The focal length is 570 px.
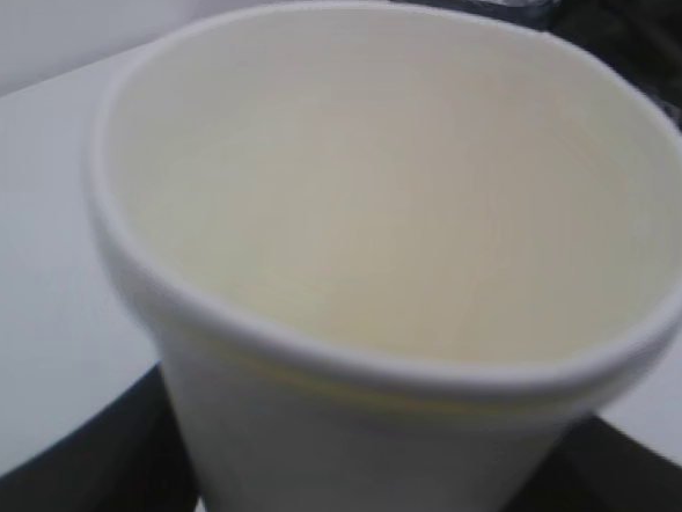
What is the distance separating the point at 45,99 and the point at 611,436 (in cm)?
53.2

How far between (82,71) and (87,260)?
0.314 meters

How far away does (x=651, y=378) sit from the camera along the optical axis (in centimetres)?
28.8

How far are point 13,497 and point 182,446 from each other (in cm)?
3.4

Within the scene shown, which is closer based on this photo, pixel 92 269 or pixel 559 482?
pixel 559 482

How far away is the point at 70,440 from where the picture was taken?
0.269ft

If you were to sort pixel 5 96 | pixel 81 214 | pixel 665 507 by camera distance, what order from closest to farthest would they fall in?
1. pixel 665 507
2. pixel 81 214
3. pixel 5 96

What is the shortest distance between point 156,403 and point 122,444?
0.038 ft

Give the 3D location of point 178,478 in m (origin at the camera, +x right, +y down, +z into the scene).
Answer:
(-0.028, 0.038, 0.099)

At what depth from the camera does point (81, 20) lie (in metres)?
0.550

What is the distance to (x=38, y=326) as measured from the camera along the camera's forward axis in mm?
280

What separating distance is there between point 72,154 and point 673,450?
411 millimetres

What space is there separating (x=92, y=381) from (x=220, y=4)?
1.921ft

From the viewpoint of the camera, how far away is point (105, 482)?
0.234 feet

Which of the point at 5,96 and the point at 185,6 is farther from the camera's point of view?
the point at 185,6

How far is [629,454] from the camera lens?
0.078 metres

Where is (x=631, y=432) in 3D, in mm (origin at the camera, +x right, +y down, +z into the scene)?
(128, 78, 260)

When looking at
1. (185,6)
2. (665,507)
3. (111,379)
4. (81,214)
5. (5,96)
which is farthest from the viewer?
(185,6)

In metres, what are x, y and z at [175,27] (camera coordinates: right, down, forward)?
(-0.197, -0.273, 0.668)

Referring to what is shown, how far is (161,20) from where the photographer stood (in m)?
0.646

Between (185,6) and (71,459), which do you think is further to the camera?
(185,6)

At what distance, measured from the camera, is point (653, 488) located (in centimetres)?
6.9

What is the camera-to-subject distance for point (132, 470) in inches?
3.09
